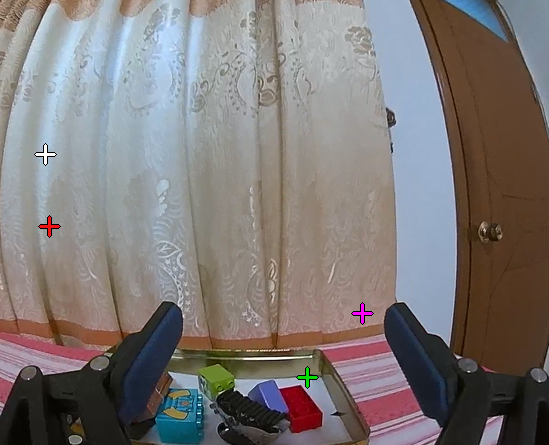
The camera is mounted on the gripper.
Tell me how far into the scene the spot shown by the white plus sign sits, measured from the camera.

0.401m.

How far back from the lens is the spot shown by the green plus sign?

0.338m.

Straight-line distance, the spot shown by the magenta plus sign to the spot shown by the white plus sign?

0.691m.

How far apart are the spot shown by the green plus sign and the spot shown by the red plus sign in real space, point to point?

0.510m.

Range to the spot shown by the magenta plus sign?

0.497m.

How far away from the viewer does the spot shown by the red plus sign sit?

0.401m.

